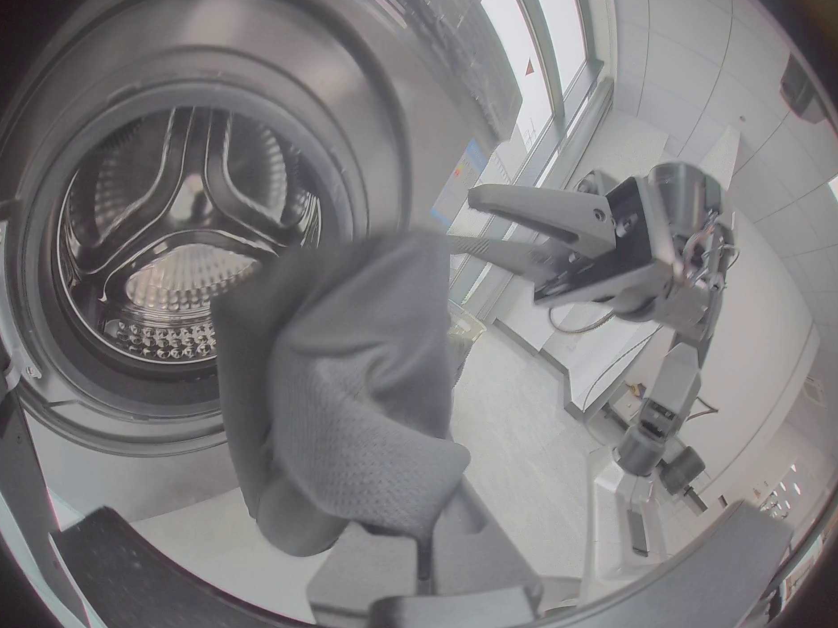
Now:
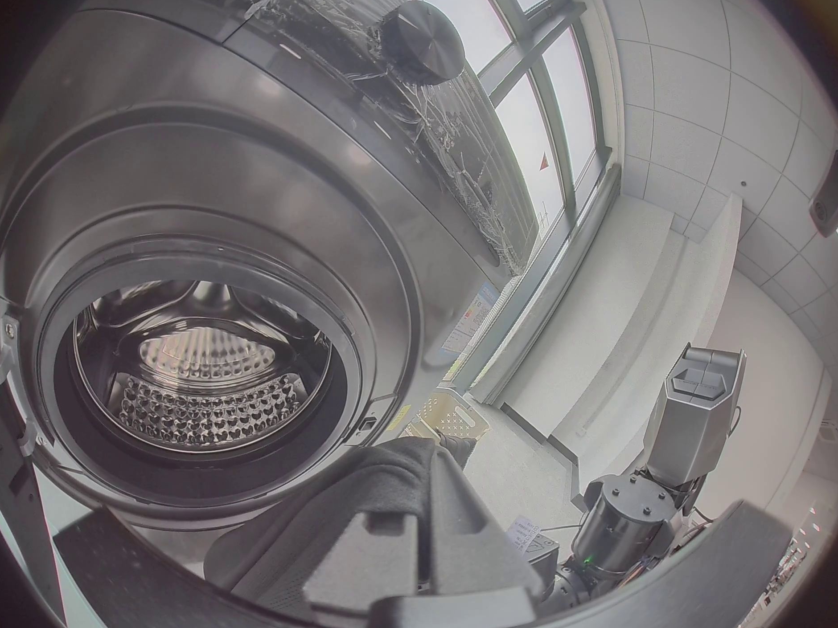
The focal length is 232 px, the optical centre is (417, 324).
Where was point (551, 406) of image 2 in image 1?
[540, 321]
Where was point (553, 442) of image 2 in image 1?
[544, 356]
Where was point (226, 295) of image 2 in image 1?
[208, 207]
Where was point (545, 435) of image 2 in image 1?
[537, 348]
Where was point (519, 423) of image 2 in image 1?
[511, 337]
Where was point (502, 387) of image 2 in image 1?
[493, 301]
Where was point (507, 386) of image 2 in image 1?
[499, 300]
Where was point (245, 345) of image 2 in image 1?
[231, 259]
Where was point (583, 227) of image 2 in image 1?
[573, 138]
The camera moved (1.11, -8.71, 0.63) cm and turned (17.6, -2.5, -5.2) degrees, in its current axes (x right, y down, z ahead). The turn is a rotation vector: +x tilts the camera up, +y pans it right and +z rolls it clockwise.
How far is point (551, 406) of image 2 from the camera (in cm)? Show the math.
Match in image 1: (540, 321)
Lens distortion: too large to triangulate
Depth ≈ 193.5 cm
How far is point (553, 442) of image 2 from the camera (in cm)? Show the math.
Match in image 1: (544, 356)
Lens distortion: too large to triangulate
Depth ≈ 201.3 cm
